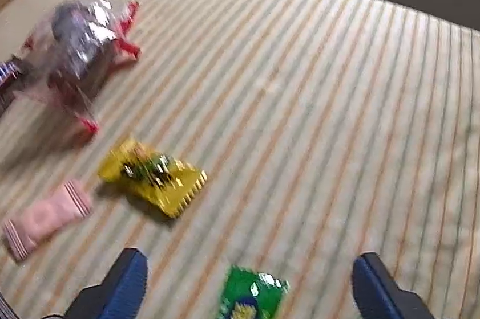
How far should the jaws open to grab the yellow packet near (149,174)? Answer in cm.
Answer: around 2.3cm
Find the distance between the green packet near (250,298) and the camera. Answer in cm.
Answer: around 12.7cm
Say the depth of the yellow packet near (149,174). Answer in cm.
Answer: around 15.9cm
